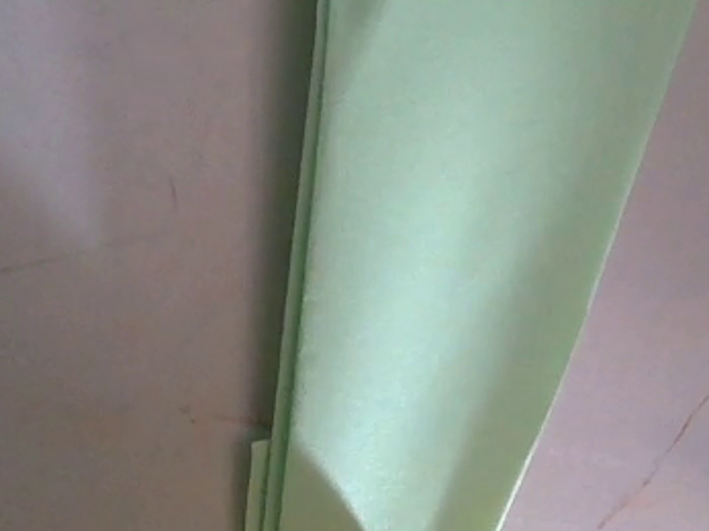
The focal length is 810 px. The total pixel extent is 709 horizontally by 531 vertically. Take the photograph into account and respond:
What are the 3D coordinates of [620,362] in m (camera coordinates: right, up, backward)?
(0.037, -0.014, -0.110)

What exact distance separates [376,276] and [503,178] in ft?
0.065

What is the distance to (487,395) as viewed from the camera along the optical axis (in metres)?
0.093

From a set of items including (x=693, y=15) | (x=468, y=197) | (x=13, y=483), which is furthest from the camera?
(x=693, y=15)

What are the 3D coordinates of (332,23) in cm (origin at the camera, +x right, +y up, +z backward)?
(-0.2, 2.1, -7.4)

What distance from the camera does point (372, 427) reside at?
0.271ft

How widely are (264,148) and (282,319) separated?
0.015 meters

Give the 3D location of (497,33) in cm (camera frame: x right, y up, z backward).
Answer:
(1.5, 2.4, -8.6)

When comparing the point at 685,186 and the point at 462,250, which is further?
the point at 685,186

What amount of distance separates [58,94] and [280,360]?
2.9cm

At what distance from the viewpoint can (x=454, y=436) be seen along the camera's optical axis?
0.297 ft

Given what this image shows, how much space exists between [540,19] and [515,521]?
6.1 centimetres

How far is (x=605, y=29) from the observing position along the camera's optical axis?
9.7cm

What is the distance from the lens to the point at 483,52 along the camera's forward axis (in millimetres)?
85

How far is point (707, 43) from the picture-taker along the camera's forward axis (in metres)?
0.113

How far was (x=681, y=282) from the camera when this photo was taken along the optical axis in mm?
118

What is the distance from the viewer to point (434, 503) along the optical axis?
9.0 centimetres

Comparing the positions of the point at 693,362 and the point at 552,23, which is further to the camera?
the point at 693,362

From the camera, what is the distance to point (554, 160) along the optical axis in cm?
9.4

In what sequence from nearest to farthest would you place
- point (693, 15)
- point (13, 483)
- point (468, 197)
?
point (13, 483), point (468, 197), point (693, 15)

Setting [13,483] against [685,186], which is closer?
[13,483]

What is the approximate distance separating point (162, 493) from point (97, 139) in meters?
0.030
